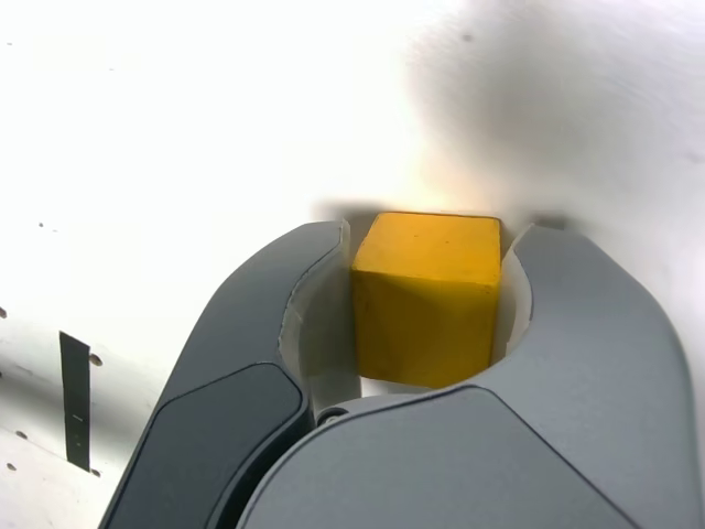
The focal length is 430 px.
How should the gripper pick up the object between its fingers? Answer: Squeeze gently on opposite sides, then lift.
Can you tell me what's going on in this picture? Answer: A grey gripper has its two fingers on either side of a yellow cube, above a pale surface with small dark holes or spots and a dark strip at the left.
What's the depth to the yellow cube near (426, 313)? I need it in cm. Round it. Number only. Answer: 12
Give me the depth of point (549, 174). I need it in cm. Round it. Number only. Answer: 13
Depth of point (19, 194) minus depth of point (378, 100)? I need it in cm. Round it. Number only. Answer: 7
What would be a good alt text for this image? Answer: A close view of grey robotic fingers around a yellow block on a bright, pale surface.
